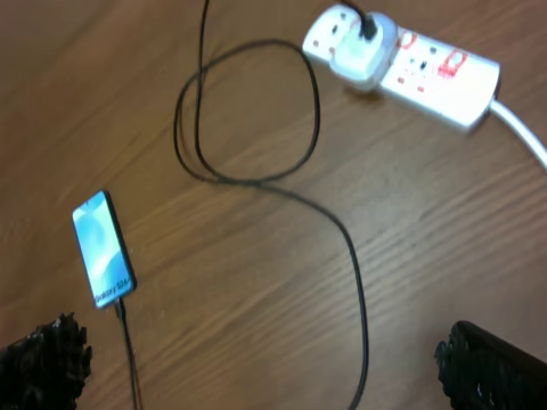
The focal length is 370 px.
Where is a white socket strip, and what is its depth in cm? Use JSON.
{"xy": [441, 79], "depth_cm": 35.2}
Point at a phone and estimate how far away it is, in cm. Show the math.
Location: (105, 256)
Endpoints: (88, 200), (117, 299)
Span in pixels = sqrt((117 - 88)^2 + (299 - 200)^2) = 103 px
Real span ≈ 15.4 cm
Distance from the camera = focal length * real span / span in pixels = 370 * 15.4 / 103 = 55.3 cm
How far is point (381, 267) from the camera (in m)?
0.375
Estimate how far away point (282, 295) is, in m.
0.413
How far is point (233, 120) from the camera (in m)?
0.475
